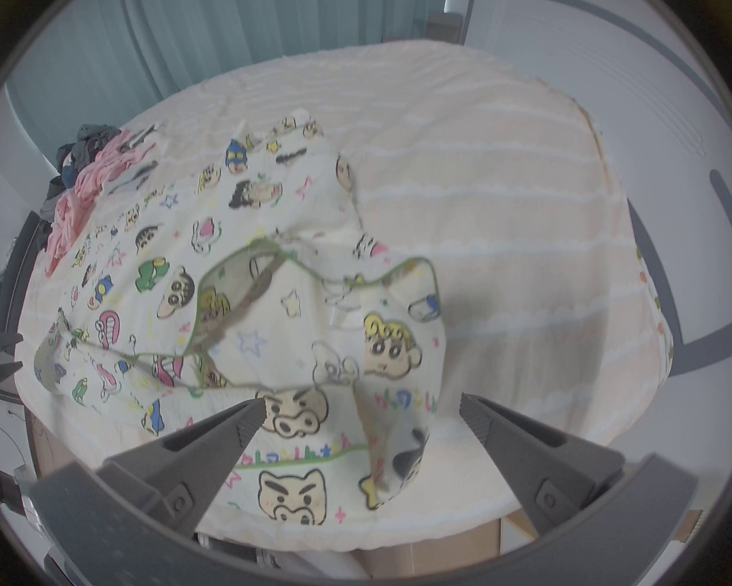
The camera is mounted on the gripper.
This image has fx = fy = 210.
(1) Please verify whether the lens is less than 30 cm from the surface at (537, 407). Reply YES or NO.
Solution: YES
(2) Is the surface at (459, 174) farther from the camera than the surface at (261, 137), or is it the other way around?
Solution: The surface at (261, 137)
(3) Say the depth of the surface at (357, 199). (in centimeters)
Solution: 21 cm
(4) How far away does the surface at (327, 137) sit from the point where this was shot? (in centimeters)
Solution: 25 cm
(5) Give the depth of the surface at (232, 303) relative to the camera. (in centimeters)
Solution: 16 cm
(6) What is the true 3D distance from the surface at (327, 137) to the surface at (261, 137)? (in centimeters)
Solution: 11 cm
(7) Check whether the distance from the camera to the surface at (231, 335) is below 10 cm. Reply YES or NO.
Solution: NO
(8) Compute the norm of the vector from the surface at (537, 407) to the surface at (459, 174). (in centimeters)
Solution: 25 cm
